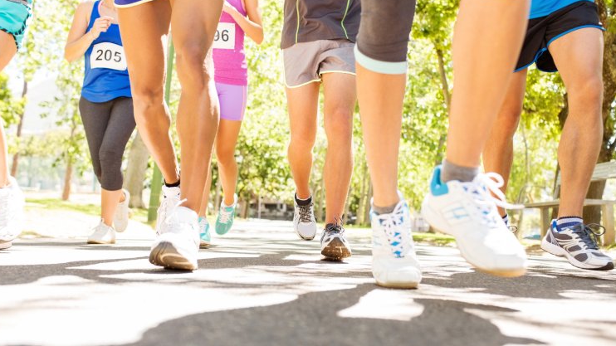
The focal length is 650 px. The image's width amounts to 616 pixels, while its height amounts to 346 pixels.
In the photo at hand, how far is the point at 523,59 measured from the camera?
3.92 m

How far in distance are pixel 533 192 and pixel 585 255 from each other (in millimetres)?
41964

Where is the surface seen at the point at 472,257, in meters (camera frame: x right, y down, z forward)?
(0.53, 0.27, 2.08)

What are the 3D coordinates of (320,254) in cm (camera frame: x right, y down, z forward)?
(9, 63, 504)

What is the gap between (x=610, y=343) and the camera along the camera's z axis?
1.54 m

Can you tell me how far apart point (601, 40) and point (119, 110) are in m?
3.65

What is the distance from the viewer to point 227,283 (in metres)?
2.33

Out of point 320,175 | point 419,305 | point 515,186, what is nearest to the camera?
point 419,305

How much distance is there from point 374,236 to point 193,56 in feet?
3.90

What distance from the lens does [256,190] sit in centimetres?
5588

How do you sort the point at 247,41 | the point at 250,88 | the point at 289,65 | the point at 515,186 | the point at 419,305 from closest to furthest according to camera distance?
1. the point at 419,305
2. the point at 289,65
3. the point at 247,41
4. the point at 250,88
5. the point at 515,186

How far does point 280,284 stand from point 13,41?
2510mm

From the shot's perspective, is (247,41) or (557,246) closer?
(557,246)

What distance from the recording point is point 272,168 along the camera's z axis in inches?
2039

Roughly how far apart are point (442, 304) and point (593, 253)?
1709 millimetres

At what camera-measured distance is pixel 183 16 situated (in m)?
2.96

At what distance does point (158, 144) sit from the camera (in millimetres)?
3649

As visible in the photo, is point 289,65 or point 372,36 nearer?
point 372,36

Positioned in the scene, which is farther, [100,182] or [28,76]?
[28,76]

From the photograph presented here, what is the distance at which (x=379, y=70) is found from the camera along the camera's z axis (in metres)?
2.54

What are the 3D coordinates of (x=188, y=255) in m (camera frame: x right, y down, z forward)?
(-0.48, 0.33, 2.60)

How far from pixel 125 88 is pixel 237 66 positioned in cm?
96

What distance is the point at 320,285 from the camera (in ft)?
8.04
